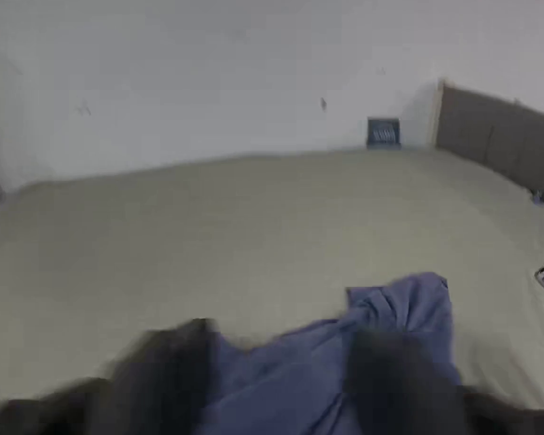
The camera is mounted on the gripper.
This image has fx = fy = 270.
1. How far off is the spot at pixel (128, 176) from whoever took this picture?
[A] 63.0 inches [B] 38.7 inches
B
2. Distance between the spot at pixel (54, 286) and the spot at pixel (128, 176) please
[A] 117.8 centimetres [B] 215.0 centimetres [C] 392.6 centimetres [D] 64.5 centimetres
D
